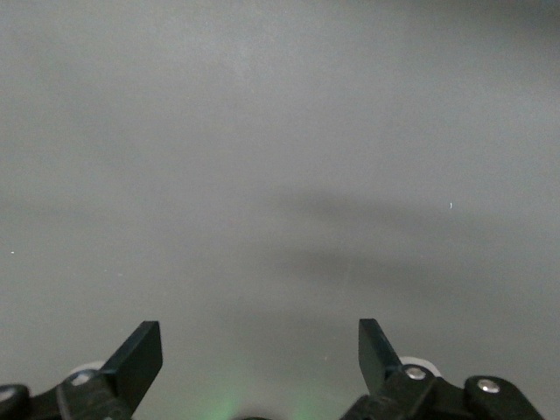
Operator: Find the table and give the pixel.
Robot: column 259, row 329
